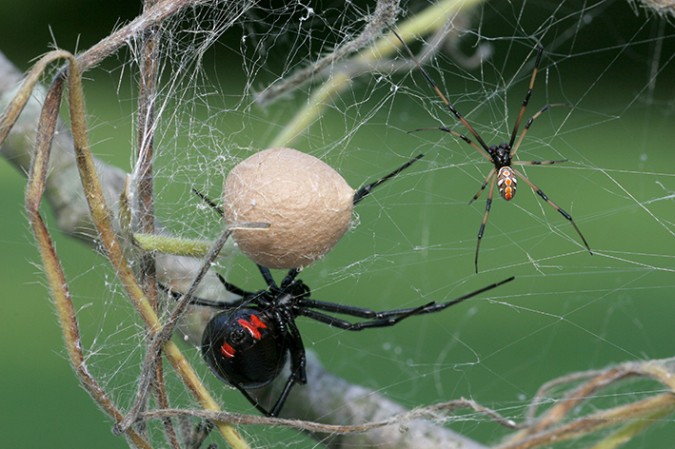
In the real scene, the orange striped spider at (500,151) and the spot at pixel (149,70) are separated by 1.3 in, point to point.
The spot at pixel (198,217) and the tan egg sac at (287,207) are 0.6 in apart.
The camera is separated from the orange striped spider at (500,151) by 2.8 in.
